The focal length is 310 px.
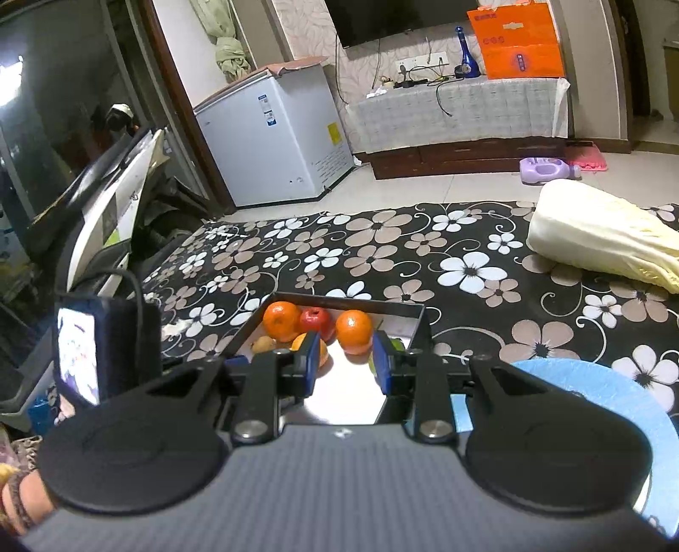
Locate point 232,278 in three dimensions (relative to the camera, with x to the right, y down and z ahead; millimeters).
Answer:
(-182, 28, 492)

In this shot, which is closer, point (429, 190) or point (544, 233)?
point (544, 233)

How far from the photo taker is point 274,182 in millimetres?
2009

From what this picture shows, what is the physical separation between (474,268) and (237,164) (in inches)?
81.07

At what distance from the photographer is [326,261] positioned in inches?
17.52

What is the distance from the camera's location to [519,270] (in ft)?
0.994

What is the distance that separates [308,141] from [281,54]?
2.829ft

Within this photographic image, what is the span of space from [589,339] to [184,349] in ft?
1.514

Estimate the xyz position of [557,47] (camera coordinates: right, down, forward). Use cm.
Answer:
(97.4, -97.7, 93.8)

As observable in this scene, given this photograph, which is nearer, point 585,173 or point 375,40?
point 585,173

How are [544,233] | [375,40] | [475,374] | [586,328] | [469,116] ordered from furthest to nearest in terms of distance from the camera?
[375,40] > [469,116] > [544,233] > [586,328] > [475,374]

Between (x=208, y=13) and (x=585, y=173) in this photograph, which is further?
(x=208, y=13)

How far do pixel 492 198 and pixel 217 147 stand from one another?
1828mm

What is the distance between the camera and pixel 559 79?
3.406 feet

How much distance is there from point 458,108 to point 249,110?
3.967 ft

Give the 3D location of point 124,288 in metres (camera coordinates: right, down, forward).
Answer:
(-0.833, 0.102, 0.981)

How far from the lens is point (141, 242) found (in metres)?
1.109

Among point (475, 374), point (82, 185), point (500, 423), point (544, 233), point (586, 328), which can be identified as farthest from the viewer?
point (82, 185)

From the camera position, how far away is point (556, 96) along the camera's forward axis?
108.5 cm

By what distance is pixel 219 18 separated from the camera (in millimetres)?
1763

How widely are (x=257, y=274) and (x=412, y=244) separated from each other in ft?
0.775

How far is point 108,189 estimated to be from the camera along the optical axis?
0.910 metres

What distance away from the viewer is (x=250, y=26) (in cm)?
187.0
